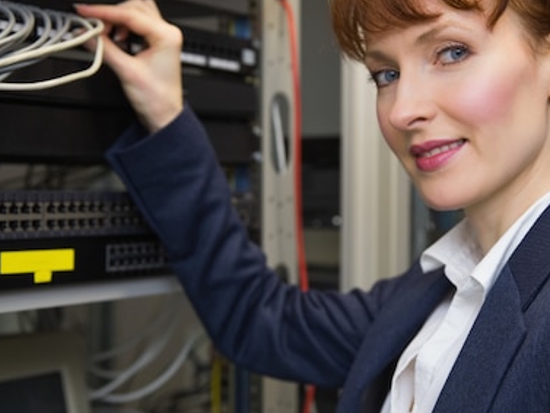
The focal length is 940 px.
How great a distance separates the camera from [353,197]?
63.6 inches

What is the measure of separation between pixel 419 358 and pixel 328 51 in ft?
6.89

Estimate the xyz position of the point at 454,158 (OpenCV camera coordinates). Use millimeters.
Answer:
(202, -54, 1050)

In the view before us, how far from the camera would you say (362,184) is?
1.62 meters

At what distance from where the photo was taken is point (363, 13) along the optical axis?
1097mm

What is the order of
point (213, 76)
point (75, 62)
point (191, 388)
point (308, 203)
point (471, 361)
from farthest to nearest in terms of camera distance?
1. point (308, 203)
2. point (191, 388)
3. point (213, 76)
4. point (75, 62)
5. point (471, 361)

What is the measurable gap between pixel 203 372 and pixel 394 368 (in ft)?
2.06

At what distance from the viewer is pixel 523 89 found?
102 centimetres

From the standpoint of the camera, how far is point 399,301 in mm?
1309

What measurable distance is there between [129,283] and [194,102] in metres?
0.28

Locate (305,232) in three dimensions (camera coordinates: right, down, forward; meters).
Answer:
(0.07, 0.06, 2.27)

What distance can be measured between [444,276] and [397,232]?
44cm

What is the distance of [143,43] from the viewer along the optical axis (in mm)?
1291

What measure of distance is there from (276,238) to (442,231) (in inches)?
20.0

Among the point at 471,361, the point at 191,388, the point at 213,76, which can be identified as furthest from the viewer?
the point at 191,388

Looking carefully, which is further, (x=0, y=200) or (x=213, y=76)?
(x=213, y=76)

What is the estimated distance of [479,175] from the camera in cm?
104

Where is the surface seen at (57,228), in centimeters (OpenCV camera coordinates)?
(-28, 3, 120)

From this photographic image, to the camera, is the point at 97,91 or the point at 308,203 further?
the point at 308,203

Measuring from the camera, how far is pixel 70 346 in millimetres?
1430

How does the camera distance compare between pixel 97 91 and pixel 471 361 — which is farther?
pixel 97 91

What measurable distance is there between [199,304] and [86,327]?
53cm

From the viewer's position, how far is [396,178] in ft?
5.47
